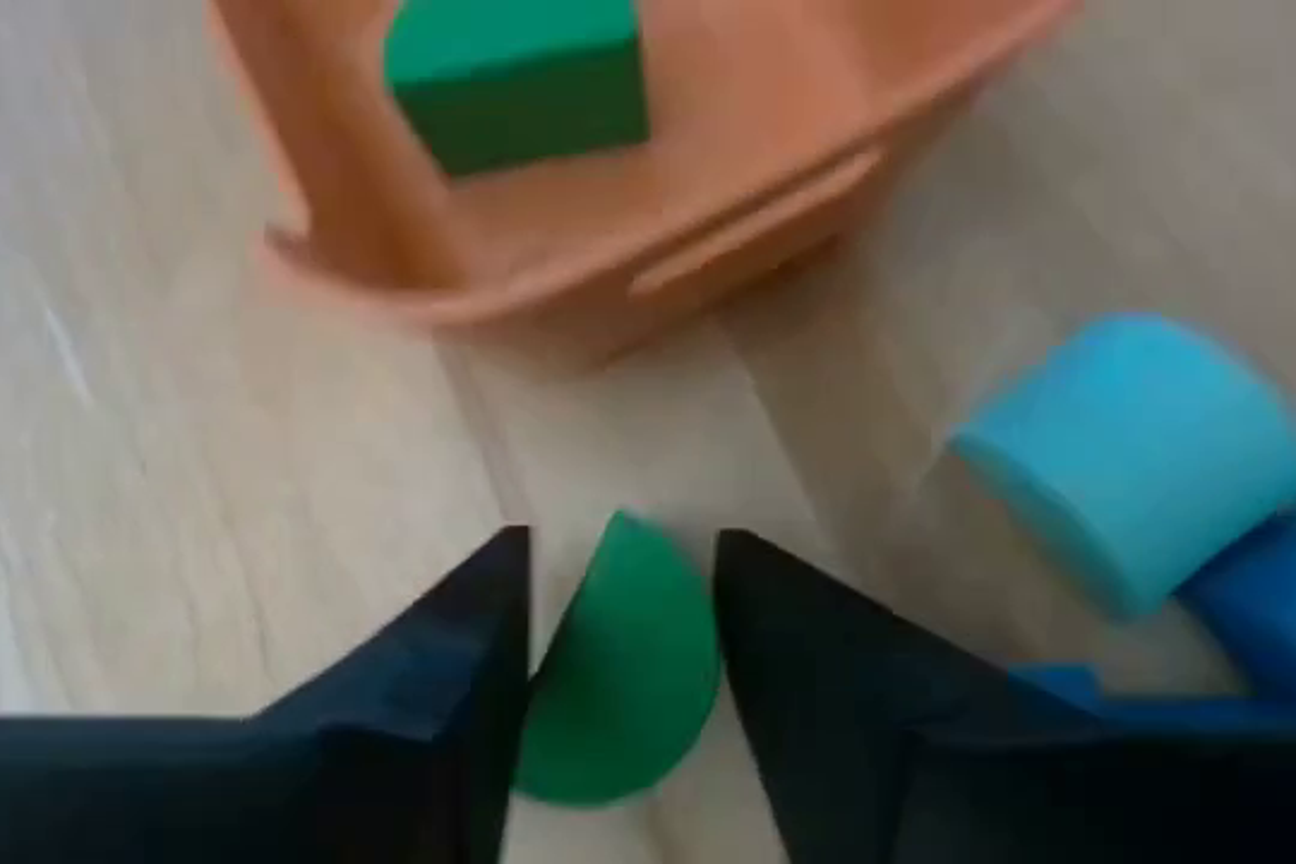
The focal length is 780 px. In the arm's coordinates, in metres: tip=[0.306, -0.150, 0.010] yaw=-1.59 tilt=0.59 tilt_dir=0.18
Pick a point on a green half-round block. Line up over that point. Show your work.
Green half-round block: at (608, 673)
Going straight down, the gripper lands at: (625, 575)
Offset right in the image ≈ -0.003 m
Offset up in the image ≈ -0.012 m
Image right, in the arm's axes = (cos(yaw), sin(yaw)) = (cos(-1.59), sin(-1.59)) = (-0.019, -1.000)
Image up, in the arm's axes = (-sin(yaw), cos(yaw)) = (1.000, -0.019)
Move = offset right · image right + offset up · image up = -0.003 · (-0.019, -1.000) + (-0.012) · (1.000, -0.019) = (-0.012, 0.003) m
Target = tip + move = (0.306, -0.150) + (-0.012, 0.003) = (0.294, -0.147) m
Length of the move = √((-0.012)² + 0.003²) = 0.012 m
Lined up to begin with (within 0.02 m)? 0.012 < 0.02, so yes
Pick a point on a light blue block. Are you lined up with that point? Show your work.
Light blue block: at (1136, 457)
Going straight down, the gripper lands at: (625, 575)
Offset right in the image ≈ 0.068 m
Offset up in the image ≈ 0.014 m
Image right, in the arm's axes = (cos(yaw), sin(yaw)) = (cos(-1.59), sin(-1.59)) = (-0.019, -1.000)
Image up, in the arm's axes = (-sin(yaw), cos(yaw)) = (1.000, -0.019)
Move = offset right · image right + offset up · image up = 0.068 · (-0.019, -1.000) + 0.014 · (1.000, -0.019) = (0.013, -0.068) m
Target = tip + move = (0.306, -0.150) + (0.013, -0.068) = (0.319, -0.218) m
Length of the move = √(0.013² + (-0.068)²) = 0.069 m
Lined up (within 0.02 m)? 0.069 ≥ 0.02, so no
